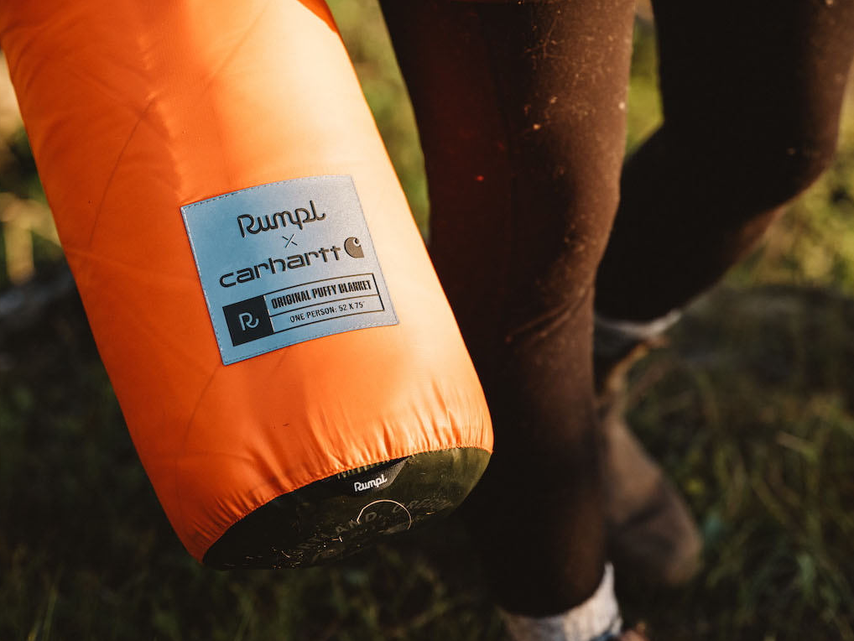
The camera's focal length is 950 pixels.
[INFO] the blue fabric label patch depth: 50.2 centimetres
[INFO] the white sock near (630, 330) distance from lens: 75.4 centimetres
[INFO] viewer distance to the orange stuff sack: 50.2 centimetres
